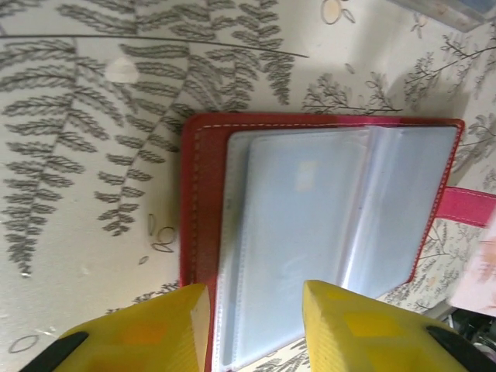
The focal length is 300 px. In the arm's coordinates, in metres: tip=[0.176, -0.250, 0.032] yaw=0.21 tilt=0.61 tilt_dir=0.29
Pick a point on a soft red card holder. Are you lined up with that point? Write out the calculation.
Soft red card holder: at (207, 132)
Going straight down, the gripper lands at: (234, 274)
Offset right in the picture ≈ -0.005 m
Offset up in the picture ≈ 0.049 m
Picture right, in the arm's axes = (cos(yaw), sin(yaw)) = (cos(0.21), sin(0.21)) = (0.978, 0.208)
Picture up, in the arm's axes = (-sin(yaw), cos(yaw)) = (-0.208, 0.978)
Move = offset right × picture right + offset up × picture up = -0.005 × (0.978, 0.208) + 0.049 × (-0.208, 0.978) = (-0.015, 0.047) m
New position = tip + move = (0.176, -0.250) + (-0.015, 0.047) = (0.161, -0.203) m
Length of the move = √((-0.015)² + 0.047²) = 0.049 m
Lined up (within 0.02 m)? 0.049 ≥ 0.02, so no
